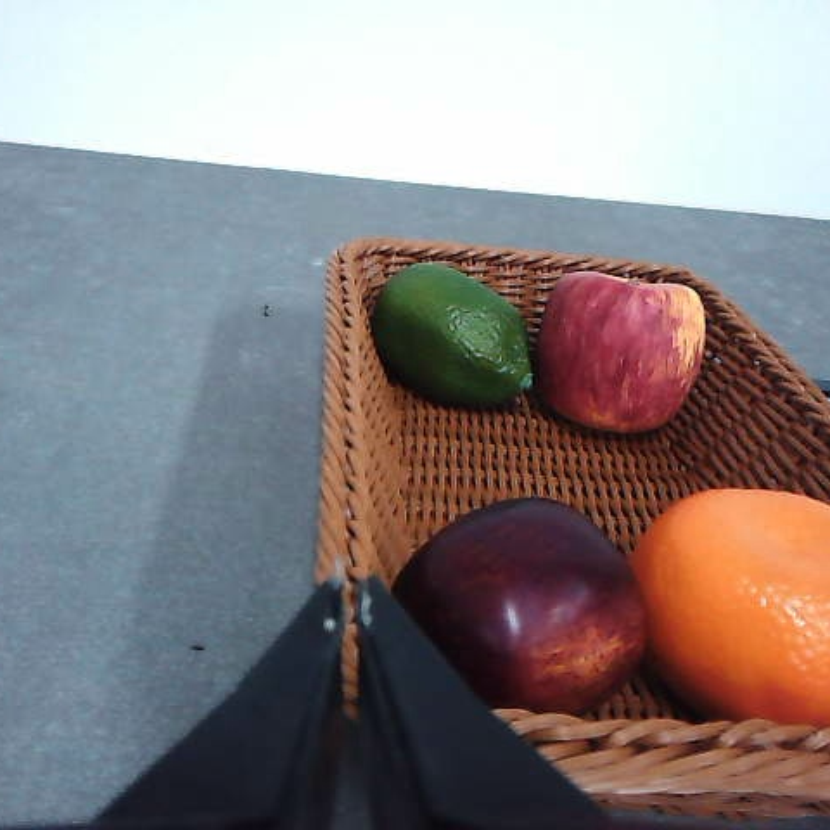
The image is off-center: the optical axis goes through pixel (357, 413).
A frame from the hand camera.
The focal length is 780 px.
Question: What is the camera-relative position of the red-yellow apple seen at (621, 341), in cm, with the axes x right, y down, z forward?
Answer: (11.0, -3.0, 32.8)

